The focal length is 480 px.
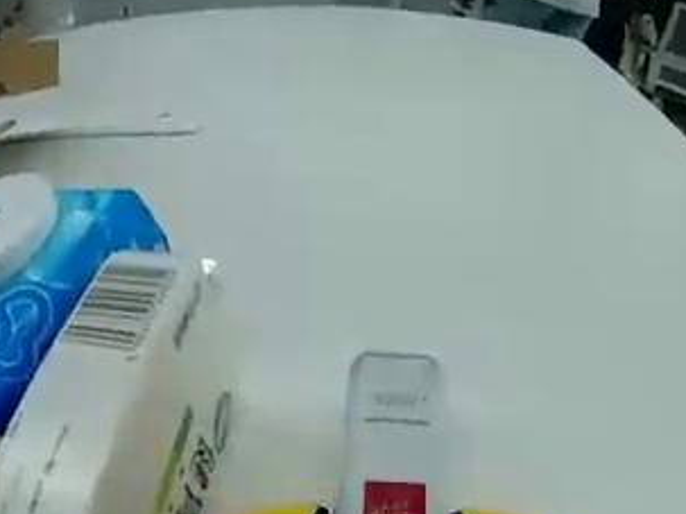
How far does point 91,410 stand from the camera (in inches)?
3.26

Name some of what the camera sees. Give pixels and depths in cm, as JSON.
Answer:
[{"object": "white carton", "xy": [75, 474], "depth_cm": 7.2}, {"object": "white table", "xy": [562, 247], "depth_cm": 24.9}, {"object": "white tube", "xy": [392, 474], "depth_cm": 11.4}]

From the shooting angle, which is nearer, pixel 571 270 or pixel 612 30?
pixel 571 270

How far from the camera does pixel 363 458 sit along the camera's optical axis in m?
0.117

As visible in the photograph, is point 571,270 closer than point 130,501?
No

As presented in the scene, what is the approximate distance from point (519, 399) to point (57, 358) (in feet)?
0.521

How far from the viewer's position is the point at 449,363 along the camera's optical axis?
18.6cm

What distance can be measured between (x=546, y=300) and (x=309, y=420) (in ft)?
0.421

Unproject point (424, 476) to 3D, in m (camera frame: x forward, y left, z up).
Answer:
(0.113, -0.021, -0.057)

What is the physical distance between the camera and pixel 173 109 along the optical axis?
1.287 ft

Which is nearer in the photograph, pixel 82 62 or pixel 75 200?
pixel 75 200

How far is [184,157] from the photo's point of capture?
317 mm

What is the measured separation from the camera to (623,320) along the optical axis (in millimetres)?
206

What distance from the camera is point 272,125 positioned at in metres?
0.357

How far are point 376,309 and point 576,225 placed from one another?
147 mm

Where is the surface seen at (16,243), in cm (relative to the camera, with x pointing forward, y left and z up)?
(12.3, 10.1, 0.7)

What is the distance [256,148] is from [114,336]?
24.8 cm

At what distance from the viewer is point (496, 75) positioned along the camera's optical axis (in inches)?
19.59
